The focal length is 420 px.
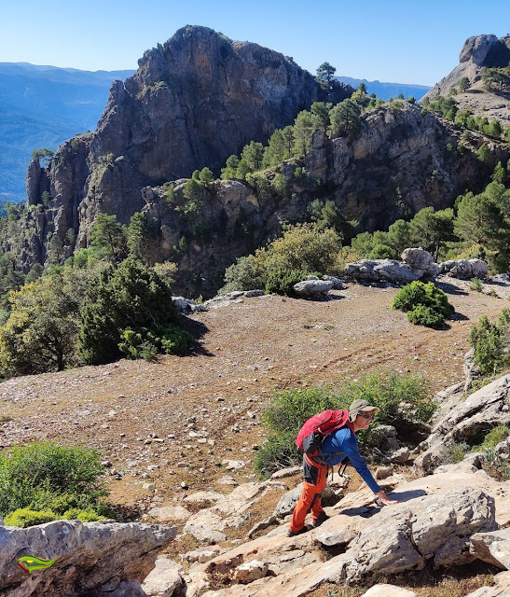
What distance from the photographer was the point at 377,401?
8.59 metres

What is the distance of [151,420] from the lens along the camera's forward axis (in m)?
11.1

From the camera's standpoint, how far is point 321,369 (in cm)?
1435

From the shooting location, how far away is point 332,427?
5.19 m

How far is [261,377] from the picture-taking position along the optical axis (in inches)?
551

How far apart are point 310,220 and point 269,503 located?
58639 mm

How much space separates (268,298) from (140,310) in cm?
787

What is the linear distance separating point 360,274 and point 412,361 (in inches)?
501

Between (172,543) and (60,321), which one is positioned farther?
(60,321)

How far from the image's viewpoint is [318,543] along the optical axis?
194 inches

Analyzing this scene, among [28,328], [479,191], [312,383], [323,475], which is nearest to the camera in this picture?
[323,475]

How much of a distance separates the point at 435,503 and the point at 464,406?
3.74m

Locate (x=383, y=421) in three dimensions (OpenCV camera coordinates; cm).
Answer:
(261, 249, 860)

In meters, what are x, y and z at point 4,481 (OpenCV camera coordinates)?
(-3.58, 2.62, 6.05)

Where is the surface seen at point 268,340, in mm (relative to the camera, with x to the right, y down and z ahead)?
(538, 1749, 17469)

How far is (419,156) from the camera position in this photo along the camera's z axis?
66.4 metres

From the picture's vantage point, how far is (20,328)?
816 inches

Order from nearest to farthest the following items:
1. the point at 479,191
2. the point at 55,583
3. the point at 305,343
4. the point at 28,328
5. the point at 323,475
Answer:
1. the point at 55,583
2. the point at 323,475
3. the point at 305,343
4. the point at 28,328
5. the point at 479,191

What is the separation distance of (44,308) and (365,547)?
68.8ft

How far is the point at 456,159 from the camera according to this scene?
64875 mm

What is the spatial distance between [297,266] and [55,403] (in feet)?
65.6

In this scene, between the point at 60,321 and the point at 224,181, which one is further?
the point at 224,181
